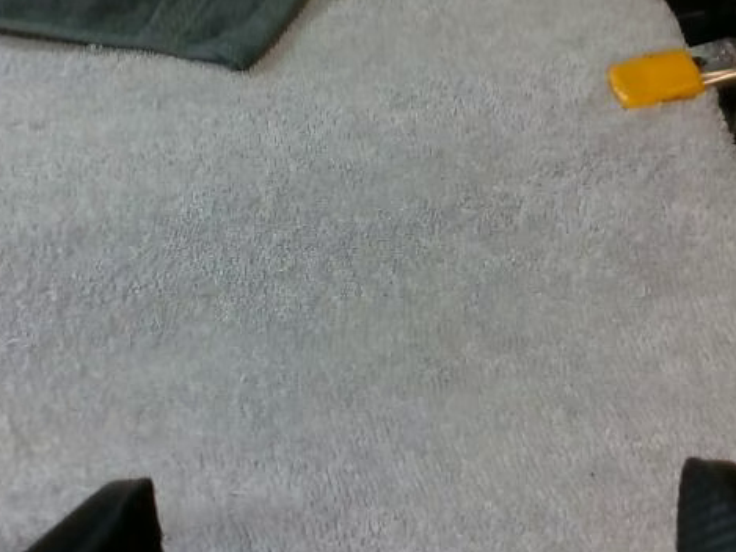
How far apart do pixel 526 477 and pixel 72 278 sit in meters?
0.197

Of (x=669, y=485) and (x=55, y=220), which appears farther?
(x=55, y=220)

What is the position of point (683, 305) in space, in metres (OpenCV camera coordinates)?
(0.108, 0.010, 0.329)

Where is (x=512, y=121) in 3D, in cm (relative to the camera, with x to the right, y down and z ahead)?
(6.0, -6.4, 40.2)

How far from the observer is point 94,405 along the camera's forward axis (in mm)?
337

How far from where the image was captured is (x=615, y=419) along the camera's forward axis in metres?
0.304

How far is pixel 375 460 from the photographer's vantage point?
1.005ft

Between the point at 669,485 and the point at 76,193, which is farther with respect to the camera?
the point at 76,193

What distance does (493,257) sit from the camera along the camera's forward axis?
0.355 meters

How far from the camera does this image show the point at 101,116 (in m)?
0.445

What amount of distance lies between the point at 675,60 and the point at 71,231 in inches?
10.27

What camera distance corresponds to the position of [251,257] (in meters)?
0.374

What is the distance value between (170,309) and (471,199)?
12.4 centimetres

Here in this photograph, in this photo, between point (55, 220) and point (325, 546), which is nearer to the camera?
point (325, 546)

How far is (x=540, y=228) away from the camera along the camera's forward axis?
1.185ft

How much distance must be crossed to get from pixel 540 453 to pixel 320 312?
0.321 ft

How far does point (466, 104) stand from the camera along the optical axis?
1.353 ft

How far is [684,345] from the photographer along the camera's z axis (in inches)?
12.54

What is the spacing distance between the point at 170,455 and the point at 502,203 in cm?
15.8

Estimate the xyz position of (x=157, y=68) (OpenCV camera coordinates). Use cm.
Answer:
(-10.0, -9.9, 46.3)

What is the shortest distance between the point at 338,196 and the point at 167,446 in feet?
0.412
